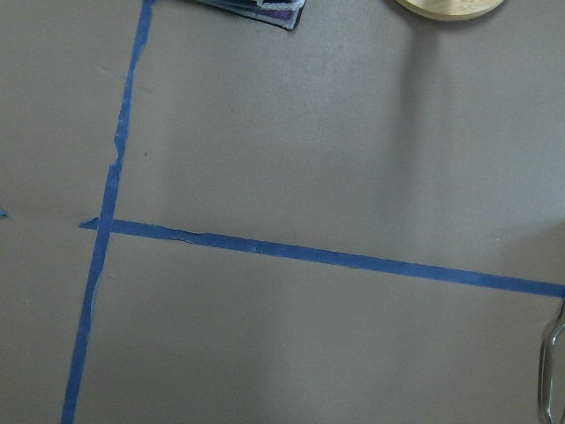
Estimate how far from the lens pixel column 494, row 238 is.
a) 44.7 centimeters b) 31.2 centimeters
b)
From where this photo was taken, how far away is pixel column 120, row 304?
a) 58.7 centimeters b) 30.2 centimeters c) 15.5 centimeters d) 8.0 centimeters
b)
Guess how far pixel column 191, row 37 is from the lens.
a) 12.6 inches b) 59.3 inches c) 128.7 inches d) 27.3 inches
a)
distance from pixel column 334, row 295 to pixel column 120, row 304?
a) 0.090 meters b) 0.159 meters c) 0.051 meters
b)
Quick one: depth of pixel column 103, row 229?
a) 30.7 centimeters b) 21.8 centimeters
a)
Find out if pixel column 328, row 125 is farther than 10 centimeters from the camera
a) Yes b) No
a)
